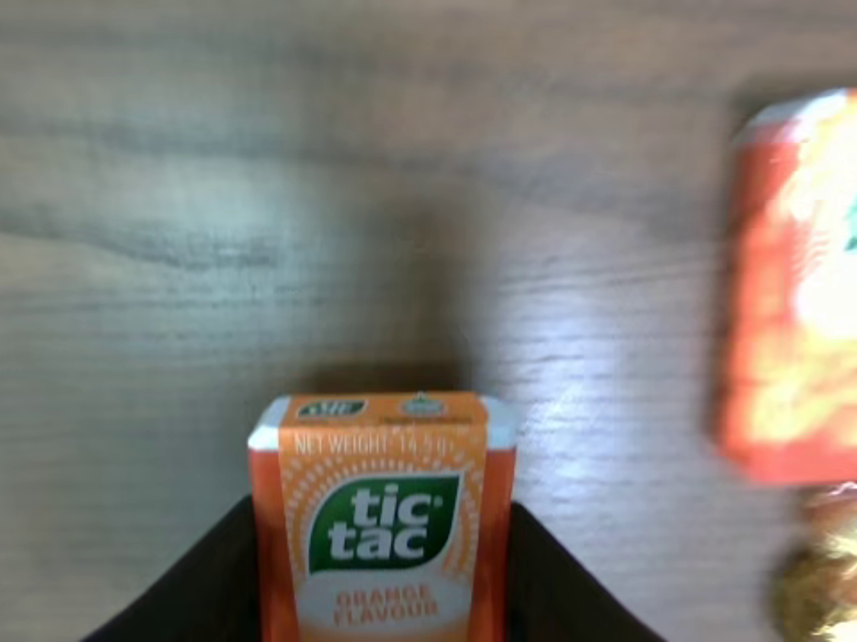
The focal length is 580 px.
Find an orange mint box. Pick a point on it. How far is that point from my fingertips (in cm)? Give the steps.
Where the fingertips would meet: at (373, 536), depth: about 9.6 cm
Orange mint box: at (381, 466), depth: about 7.6 cm
Forward = object depth - fingertip depth = 7.6 - 9.6 = -2.0 cm
Right of the fingertips: about 0.1 cm
Down from the fingertips: about -1.7 cm
Total distance = sqrt(forward^2 + right^2 + down^2) = sqrt((-2.0)^2 + 0.1^2 + (-1.7)^2) = 2.6 cm
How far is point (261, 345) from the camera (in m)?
0.109
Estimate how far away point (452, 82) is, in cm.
10.0
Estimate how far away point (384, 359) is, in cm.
11.0
